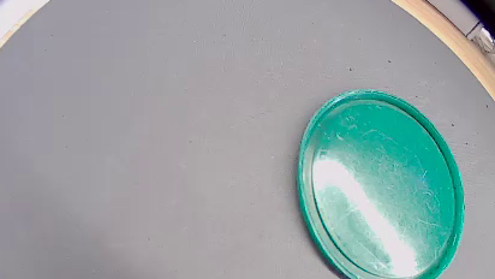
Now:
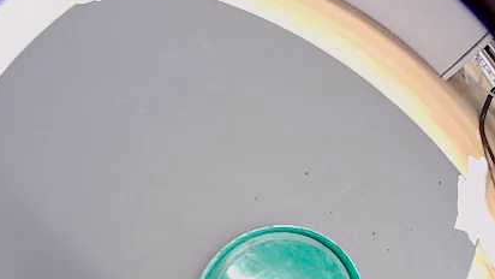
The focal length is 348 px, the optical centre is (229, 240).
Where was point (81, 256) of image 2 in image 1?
[152, 115]
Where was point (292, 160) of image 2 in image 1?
[375, 51]
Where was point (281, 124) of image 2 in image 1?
[358, 26]
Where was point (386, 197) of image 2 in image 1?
[453, 102]
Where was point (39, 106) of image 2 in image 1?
[103, 5]
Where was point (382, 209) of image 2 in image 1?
[453, 110]
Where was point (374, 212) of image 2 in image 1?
[448, 110]
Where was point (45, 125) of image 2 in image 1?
[111, 15]
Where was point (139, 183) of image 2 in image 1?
[228, 48]
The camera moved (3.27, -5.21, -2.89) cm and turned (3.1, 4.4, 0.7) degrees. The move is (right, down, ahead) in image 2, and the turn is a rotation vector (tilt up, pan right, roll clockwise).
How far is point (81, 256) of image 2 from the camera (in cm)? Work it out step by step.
In image 1: (152, 115)
Lens distortion: too large to triangulate
Depth ≈ 15.7 cm
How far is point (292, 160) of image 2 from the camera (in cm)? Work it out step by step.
In image 1: (375, 51)
Lens distortion: too large to triangulate
Depth ≈ 17.0 cm
